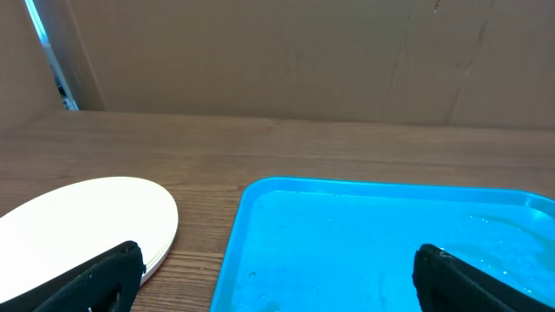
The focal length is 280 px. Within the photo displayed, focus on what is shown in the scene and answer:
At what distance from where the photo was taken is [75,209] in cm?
33.8

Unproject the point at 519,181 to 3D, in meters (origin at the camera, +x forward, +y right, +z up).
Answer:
(0.426, 0.367, -0.038)

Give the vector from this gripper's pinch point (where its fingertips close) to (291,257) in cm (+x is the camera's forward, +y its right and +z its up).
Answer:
(19.8, 1.4, -7.2)

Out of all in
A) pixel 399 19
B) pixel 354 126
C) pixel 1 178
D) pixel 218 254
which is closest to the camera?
pixel 218 254

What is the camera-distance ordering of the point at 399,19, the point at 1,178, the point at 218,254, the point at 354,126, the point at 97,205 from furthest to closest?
1. the point at 354,126
2. the point at 399,19
3. the point at 1,178
4. the point at 97,205
5. the point at 218,254

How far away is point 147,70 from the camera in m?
0.60

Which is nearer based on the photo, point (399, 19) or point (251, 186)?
point (251, 186)

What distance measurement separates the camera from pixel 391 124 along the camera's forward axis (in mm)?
604

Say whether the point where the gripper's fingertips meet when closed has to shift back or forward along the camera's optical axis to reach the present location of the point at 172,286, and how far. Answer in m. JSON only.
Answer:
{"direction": "forward", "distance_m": 0.169}

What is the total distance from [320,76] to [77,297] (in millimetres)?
562

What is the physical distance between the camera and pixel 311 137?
543mm

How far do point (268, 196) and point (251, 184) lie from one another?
0.03m

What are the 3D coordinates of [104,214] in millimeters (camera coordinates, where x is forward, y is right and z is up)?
(338, -211, -70)

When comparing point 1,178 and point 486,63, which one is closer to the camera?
point 1,178

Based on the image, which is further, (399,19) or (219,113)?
(219,113)

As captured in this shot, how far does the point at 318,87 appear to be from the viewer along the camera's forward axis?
58.8cm

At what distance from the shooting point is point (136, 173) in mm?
424

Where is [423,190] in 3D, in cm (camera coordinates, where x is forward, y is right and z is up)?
(38.4, 19.8, -4.6)

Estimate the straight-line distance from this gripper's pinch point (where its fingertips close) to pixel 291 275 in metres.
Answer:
0.20

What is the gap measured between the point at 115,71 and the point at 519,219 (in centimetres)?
75.4

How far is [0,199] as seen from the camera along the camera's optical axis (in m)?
0.37

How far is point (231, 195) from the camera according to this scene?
0.39 metres

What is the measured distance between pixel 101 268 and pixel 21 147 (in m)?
0.58

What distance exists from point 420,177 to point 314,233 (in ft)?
0.71

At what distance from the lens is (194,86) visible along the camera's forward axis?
0.61m

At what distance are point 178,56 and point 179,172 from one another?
0.28 m

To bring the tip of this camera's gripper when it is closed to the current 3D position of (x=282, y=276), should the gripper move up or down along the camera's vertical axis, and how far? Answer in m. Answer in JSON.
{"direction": "down", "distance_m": 0.082}
